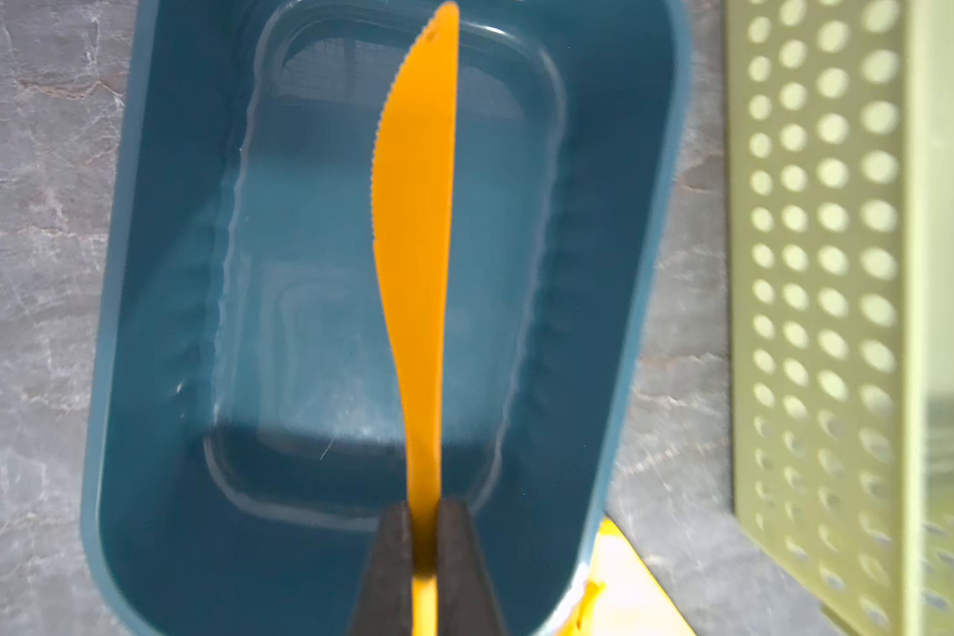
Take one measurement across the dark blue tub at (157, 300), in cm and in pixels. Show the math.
Physical size ≈ 16.4 cm
Opposite edges: (108, 245), (645, 312)
Size in pixels = √((645 - 108)² + (312 - 245)²) = 541 px
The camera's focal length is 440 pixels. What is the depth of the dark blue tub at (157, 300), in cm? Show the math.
Distance = focal length × physical size / size in pixels = 440 × 16.4 / 541 = 13.3 cm
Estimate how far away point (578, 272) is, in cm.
17.6
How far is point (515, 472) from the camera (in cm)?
20.0
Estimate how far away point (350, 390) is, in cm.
20.1
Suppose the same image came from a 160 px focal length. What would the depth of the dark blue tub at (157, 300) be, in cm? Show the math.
Distance = focal length × physical size / size in pixels = 160 × 16.4 / 541 = 4.9 cm
